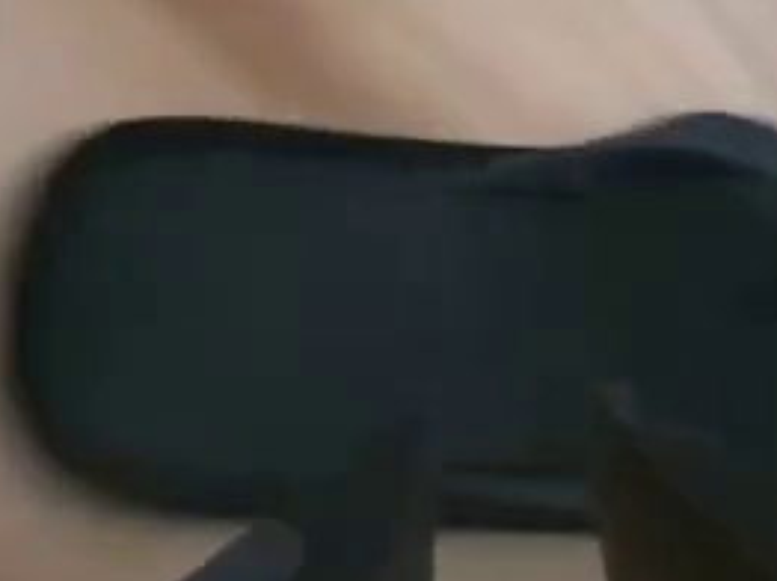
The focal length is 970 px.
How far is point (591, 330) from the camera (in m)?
0.228
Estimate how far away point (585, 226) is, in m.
0.229
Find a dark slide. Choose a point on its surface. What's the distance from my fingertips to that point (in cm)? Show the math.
Where the fingertips would meet: pixel (526, 415), depth ≈ 10.9 cm
Dark slide: pixel (295, 286), depth ≈ 20.6 cm
Forward = object depth - fingertip depth = 20.6 - 10.9 = 9.7 cm
Right of the fingertips ≈ -4.0 cm
Down from the fingertips ≈ -1.1 cm
Total distance = √(forward² + right² + down²) = √(9.7² + (-4.0)² + (-1.1)²) = 10.5 cm
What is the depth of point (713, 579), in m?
0.072
